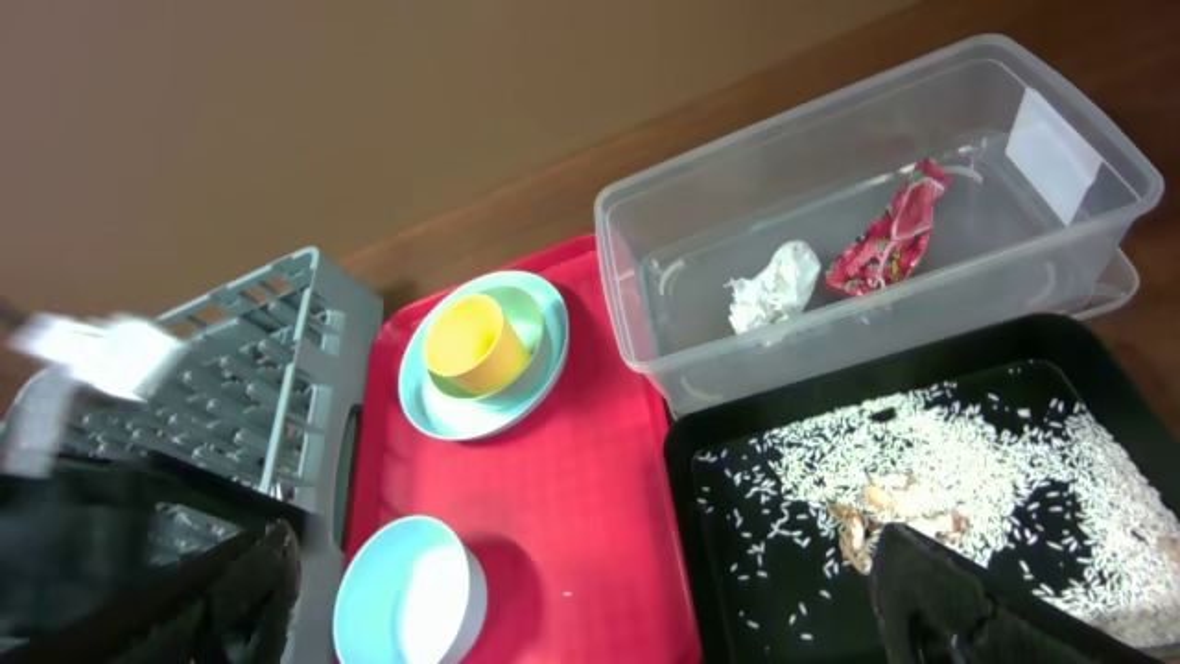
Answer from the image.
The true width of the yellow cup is 2.9 in.
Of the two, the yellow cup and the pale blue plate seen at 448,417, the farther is the pale blue plate.
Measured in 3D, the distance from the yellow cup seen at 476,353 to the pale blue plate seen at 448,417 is 4.4 in.
